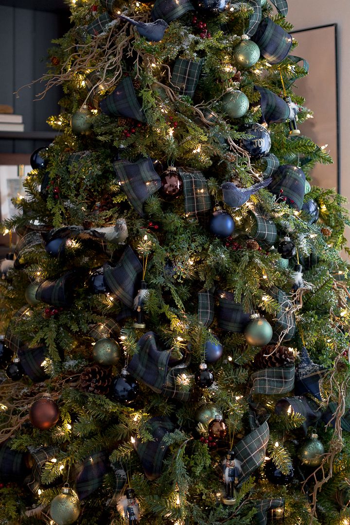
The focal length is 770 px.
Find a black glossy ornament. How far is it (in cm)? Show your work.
Position in the image: (124, 388)
Endpoints: (123, 404), (125, 368)
Apparent span = sqrt((125 - 123)**2 + (404 - 368)**2) = 36 px
Actual span ~ 8.0 cm
Depth = focal length * actual span / apparent span = 770 * 8.0 / 36 = 171.1 cm
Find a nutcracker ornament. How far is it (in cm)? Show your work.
Position in the image: (231, 477)
Endpoints: (229, 504), (232, 450)
Apparent span = sqrt((232 - 229)**2 + (504 - 450)**2) = 54 px
Actual span ~ 11.9 cm
Depth = focal length * actual span / apparent span = 770 * 11.9 / 54 = 169.7 cm
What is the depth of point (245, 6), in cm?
186.1
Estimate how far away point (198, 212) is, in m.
1.81
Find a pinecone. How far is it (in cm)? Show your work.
Position in the image: (273, 357)
Endpoints: (253, 359), (293, 354)
Apparent span = sqrt((293 - 253)**2 + (359 - 354)**2) = 40 px
Actual span ~ 9.3 cm
Depth = focal length * actual span / apparent span = 770 * 9.3 / 40 = 179.0 cm
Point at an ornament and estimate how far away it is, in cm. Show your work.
Position in the image: (311, 451)
Endpoints: (308, 466), (315, 430)
Apparent span = sqrt((315 - 308)**2 + (466 - 430)**2) = 37 px
Actual span ~ 8.5 cm
Depth = focal length * actual span / apparent span = 770 * 8.5 / 37 = 176.9 cm
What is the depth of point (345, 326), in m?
1.87
